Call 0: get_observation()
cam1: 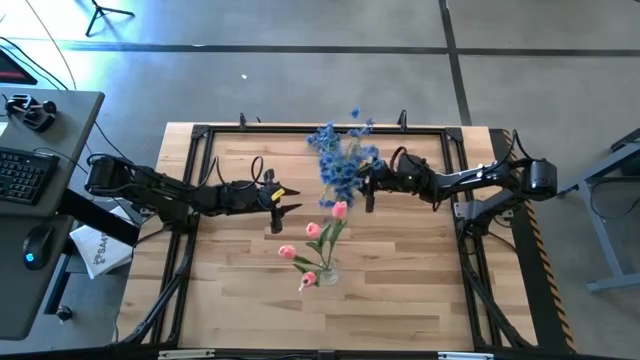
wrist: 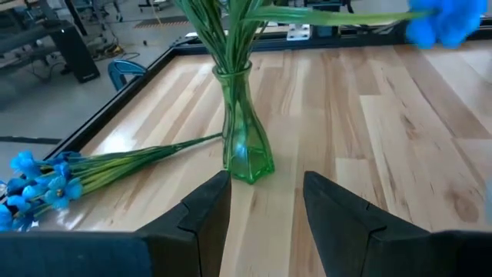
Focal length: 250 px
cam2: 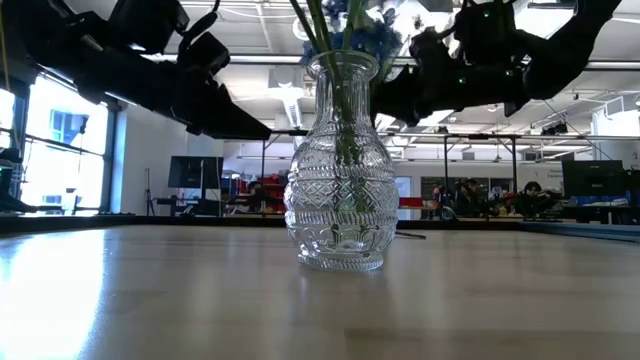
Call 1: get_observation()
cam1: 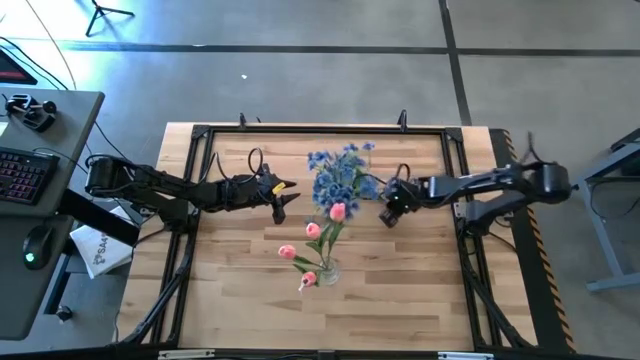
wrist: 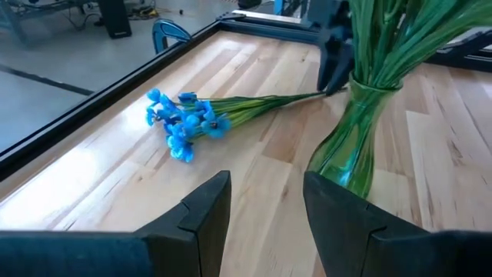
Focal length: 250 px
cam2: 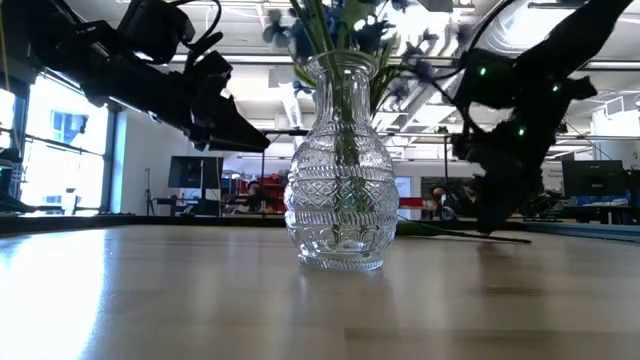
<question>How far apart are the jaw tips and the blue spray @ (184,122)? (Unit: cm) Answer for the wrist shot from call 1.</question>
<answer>The gap between the jaw tips and the blue spray @ (184,122) is about 19.6 cm.</answer>
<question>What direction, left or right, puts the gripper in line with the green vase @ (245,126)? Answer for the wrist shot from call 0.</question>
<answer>To line up with the green vase @ (245,126), the gripper must shift left.</answer>
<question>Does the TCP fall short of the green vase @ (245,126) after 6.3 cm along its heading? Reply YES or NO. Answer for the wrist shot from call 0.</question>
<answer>YES</answer>
